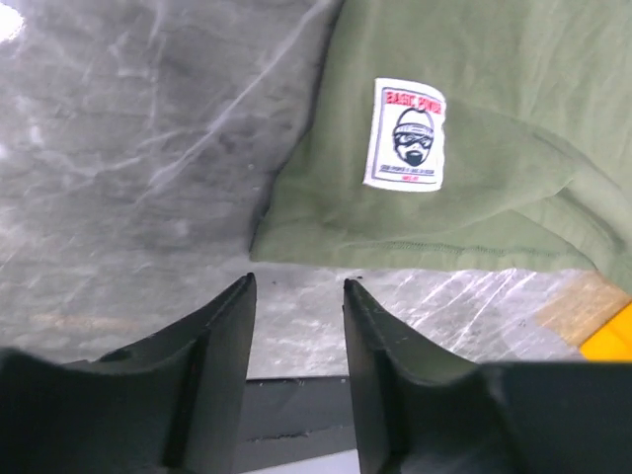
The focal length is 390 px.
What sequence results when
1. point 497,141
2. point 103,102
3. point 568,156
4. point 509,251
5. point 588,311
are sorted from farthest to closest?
point 588,311 → point 509,251 → point 568,156 → point 497,141 → point 103,102

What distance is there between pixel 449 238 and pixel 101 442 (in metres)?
0.22

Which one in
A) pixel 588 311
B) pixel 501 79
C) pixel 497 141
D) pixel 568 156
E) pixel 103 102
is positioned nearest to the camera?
pixel 103 102

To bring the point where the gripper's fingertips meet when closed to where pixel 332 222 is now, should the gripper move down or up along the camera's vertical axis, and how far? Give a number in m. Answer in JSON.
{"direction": "up", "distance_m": 0.026}

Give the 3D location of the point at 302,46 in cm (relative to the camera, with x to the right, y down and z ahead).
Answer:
(-0.4, -6.7, 13.3)

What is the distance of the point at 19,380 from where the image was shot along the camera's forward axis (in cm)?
3.6

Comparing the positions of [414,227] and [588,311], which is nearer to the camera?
[414,227]

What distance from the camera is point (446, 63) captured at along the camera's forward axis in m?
0.16

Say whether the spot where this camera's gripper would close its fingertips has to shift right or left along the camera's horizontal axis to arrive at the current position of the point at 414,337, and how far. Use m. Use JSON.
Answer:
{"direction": "right", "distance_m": 0.029}

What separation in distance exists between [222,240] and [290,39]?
0.282 ft

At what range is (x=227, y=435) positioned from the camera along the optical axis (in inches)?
4.15

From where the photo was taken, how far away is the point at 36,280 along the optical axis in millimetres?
147

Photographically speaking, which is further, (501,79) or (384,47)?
(501,79)

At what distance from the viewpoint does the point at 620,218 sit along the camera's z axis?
0.29m

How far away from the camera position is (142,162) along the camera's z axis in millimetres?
136

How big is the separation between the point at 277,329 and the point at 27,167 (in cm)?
14.8

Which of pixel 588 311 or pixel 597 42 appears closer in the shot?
pixel 597 42

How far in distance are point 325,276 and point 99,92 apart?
0.14 m

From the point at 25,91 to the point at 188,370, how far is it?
97 millimetres

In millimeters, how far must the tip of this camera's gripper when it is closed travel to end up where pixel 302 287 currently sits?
65

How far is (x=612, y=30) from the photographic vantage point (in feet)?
0.61

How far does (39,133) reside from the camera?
0.12 metres

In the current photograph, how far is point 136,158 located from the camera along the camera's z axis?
134mm

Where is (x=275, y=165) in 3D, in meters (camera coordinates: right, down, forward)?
(-0.016, -0.030, 0.158)

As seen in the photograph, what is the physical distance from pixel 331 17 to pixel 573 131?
17.2 centimetres

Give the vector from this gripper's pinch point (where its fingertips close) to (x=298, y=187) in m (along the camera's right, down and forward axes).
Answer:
(-0.001, -0.040, 0.017)

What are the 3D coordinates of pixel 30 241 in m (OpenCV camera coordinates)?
(-0.102, 0.001, 0.137)
